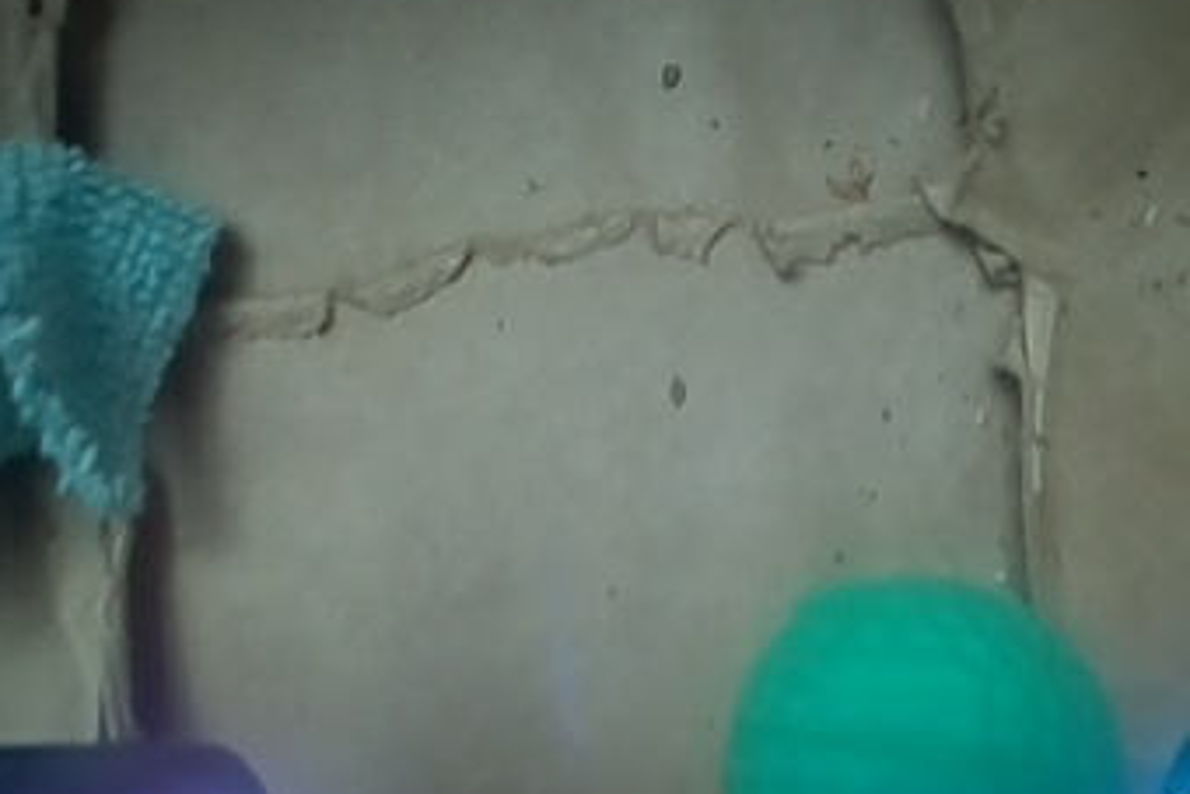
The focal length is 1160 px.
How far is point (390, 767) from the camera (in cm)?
13.2
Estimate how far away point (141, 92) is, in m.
0.129
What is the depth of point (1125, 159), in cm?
13.5
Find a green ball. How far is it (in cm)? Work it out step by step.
Position in the image: (925, 753)
Opposite edges: (726, 781), (1121, 781)
Span in pixels = 1121 - 726 = 395 px
Real span ~ 3.8 cm
Distance = focal length * real span / span in pixels = 1160 * 3.8 / 395 = 11.2 cm
